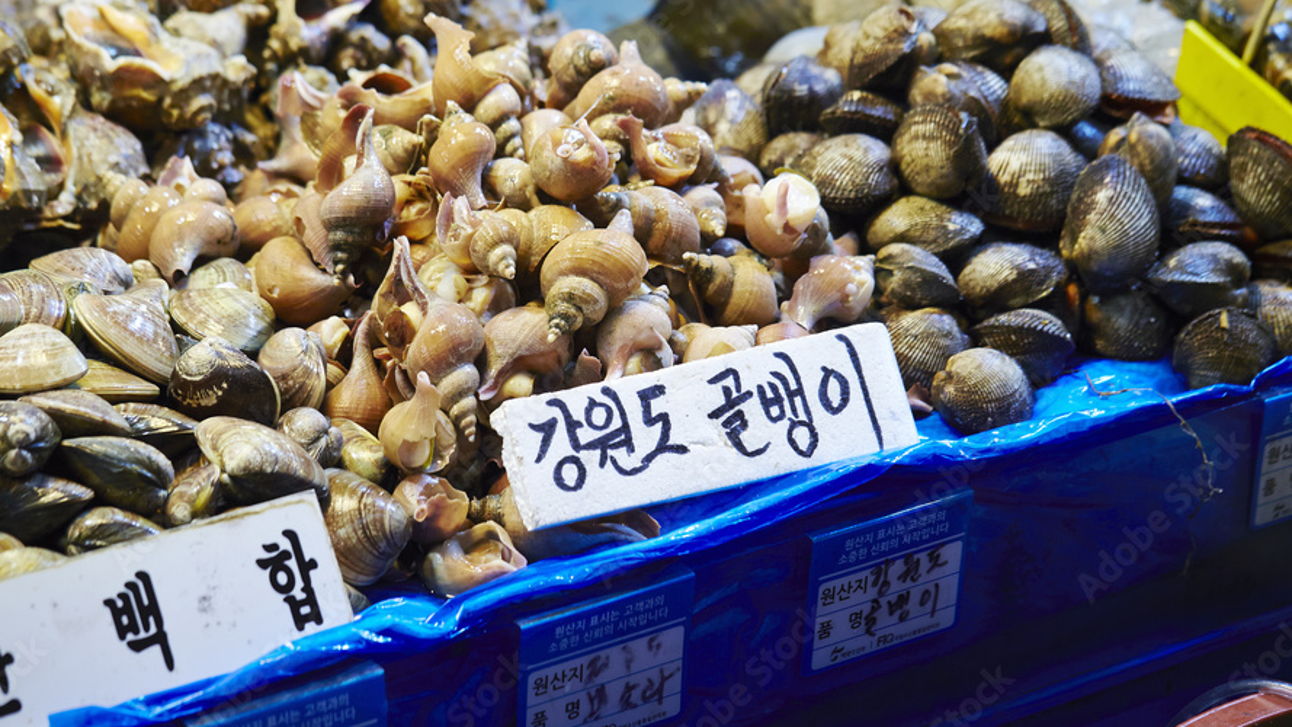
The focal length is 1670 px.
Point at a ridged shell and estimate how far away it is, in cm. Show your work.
Position in the image: (1111, 226)
Edge pixels: (1109, 290), (1113, 156)
Apparent span = √((1113 - 1109)² + (290 - 156)²) = 134 px
Real span ≈ 6.4 cm
Distance from the camera = focal length × real span / apparent span = 1670 × 6.4 / 134 = 79.8 cm
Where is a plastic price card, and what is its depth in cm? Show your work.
Position in the image: (887, 580)
Edge pixels: (805, 655), (972, 495)
Apparent span = √((972 - 805)² + (655 - 495)²) = 231 px
Real span ≈ 9.9 cm
Distance from the camera = focal length × real span / apparent span = 1670 × 9.9 / 231 = 71.6 cm
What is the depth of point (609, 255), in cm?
68.8
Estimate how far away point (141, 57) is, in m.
0.875
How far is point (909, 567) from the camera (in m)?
0.716
